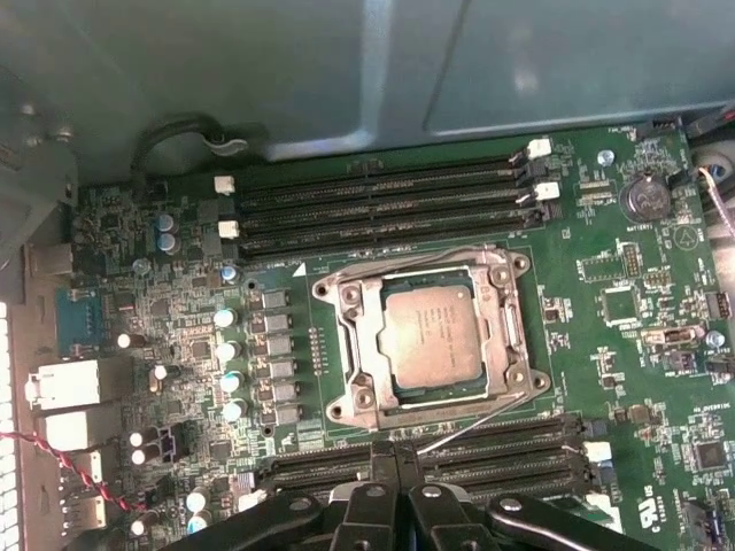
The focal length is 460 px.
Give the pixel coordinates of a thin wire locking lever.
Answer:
(471, 428)

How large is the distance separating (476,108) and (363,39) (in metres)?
0.070

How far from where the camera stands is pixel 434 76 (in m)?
0.163

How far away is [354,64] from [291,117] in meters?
0.043

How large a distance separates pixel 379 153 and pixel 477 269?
0.238 ft

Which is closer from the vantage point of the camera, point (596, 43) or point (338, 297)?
point (596, 43)

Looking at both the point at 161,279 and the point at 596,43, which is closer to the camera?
the point at 596,43

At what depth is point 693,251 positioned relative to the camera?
0.219 m

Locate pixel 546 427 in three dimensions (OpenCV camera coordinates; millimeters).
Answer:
(80, 66, 202)

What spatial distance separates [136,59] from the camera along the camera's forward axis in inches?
5.32

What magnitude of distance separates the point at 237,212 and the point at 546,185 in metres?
0.137

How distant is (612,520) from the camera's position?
19.2cm

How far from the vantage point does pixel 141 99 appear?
15.6 cm

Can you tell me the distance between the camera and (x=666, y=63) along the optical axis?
0.580 feet

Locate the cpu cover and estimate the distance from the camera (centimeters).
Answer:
[513,346], 20.5 centimeters

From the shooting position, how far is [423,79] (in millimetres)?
165

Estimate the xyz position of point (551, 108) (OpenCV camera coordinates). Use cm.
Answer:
(8.2, -7.7, 20.2)

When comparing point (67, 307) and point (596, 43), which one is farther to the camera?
point (67, 307)

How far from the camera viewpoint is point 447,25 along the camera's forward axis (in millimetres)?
136
